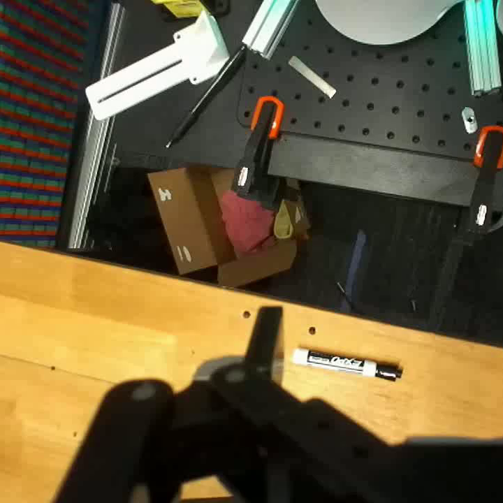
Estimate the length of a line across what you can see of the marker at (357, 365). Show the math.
Physical size ≈ 12.3 cm
Opposite edges: (292, 355), (401, 373)
Size in pixels = √((401 - 292)² + (373 - 355)²) = 110 px
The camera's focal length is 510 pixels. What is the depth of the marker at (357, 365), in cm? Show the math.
Distance = focal length × physical size / size in pixels = 510 × 12.3 / 110 = 57.0 cm
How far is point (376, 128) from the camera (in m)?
0.54
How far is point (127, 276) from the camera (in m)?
0.63
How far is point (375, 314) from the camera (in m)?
1.60
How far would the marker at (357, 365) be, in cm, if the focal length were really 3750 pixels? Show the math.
Distance = focal length × physical size / size in pixels = 3750 × 12.3 / 110 = 419.3 cm
